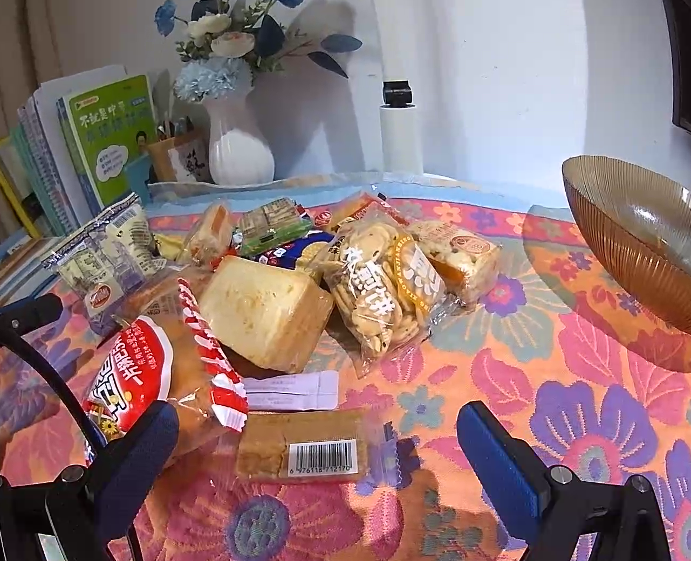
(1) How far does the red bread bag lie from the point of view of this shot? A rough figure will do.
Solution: 118 millimetres
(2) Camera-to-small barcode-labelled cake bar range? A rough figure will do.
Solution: 135 millimetres
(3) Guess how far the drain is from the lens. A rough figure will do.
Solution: not in frame
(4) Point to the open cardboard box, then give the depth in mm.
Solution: no open cardboard box visible
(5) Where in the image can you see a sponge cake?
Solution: 264,318
